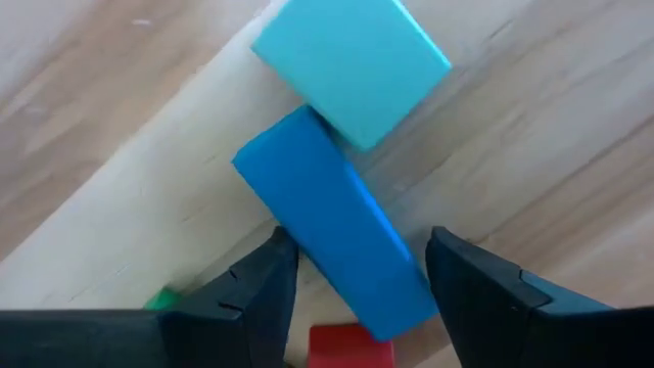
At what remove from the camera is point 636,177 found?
105mm

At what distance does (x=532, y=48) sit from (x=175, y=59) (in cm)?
9.3

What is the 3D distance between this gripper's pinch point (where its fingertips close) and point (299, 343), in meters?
0.043

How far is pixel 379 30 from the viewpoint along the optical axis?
0.070 meters

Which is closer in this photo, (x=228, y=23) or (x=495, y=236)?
(x=228, y=23)

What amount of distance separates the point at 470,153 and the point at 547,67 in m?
0.030

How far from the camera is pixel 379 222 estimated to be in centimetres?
9.2

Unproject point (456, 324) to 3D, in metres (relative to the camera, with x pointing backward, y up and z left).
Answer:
(-0.084, -0.035, -0.032)

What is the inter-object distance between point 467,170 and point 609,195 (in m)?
0.051

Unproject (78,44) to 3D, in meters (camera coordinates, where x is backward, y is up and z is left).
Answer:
(-0.078, 0.034, 0.060)

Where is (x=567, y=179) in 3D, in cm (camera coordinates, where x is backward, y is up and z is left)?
(-10.3, 0.2, -7.5)

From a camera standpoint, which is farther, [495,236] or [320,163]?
[495,236]

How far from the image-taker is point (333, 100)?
75 millimetres

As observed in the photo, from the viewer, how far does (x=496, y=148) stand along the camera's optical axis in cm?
9.7

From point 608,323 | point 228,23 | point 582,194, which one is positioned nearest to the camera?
point 608,323

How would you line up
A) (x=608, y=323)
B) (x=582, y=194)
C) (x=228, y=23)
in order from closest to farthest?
(x=608, y=323), (x=228, y=23), (x=582, y=194)

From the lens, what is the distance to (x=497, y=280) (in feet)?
0.222

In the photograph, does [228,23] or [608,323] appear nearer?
[608,323]

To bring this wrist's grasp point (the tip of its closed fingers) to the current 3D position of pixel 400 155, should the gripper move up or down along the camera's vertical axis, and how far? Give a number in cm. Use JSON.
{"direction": "up", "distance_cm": 2.8}

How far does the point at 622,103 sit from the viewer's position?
9.6 cm

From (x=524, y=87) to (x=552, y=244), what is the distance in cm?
5.6

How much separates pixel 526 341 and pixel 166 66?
0.098 metres

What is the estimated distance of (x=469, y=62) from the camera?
8.8 cm

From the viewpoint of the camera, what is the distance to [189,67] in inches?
3.24

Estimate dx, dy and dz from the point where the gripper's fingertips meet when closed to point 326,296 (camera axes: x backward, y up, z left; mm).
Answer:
(-1, -18, 11)

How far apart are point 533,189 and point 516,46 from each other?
4.4 cm

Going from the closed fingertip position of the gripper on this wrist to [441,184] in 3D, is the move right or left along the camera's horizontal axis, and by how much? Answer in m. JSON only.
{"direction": "right", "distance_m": 0.024}
